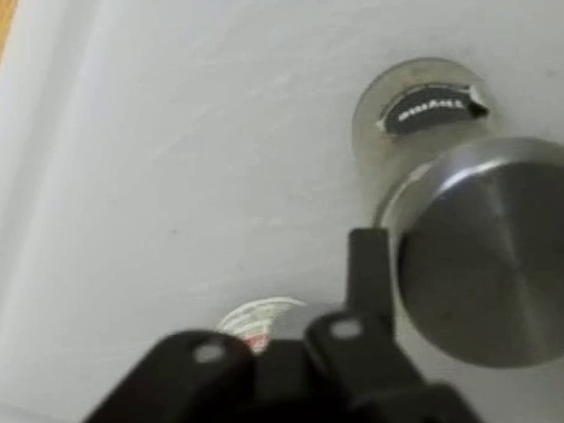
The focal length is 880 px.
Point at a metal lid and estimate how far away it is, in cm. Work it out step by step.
Pixel: (504, 218)
Opposite edges: (483, 139), (540, 362)
Span in pixels = √((540 - 483)² + (362 - 139)²) = 230 px
Physical span ≈ 4.5 cm
Depth = focal length · physical span / span in pixels = 880 · 4.5 / 230 = 17.2 cm
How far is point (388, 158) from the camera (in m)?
0.22
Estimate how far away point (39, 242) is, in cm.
26.7
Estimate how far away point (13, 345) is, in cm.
27.9
